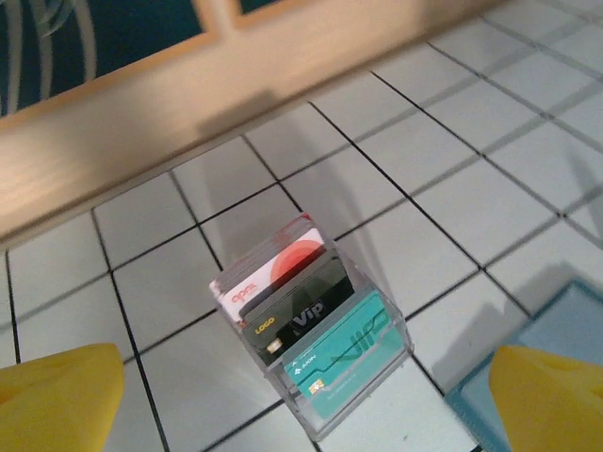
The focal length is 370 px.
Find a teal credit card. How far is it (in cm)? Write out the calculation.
Location: (337, 357)
Endpoints: (304, 394), (391, 320)
Apparent size = sqrt((391 - 304)^2 + (394 - 320)^2) = 114 px
Actual size: about 8.3 cm
Depth = focal length * actual size / apparent size = 370 * 8.3 / 114 = 26.9 cm
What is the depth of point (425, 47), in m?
0.523
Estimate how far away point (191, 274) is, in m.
0.366
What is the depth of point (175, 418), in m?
0.294
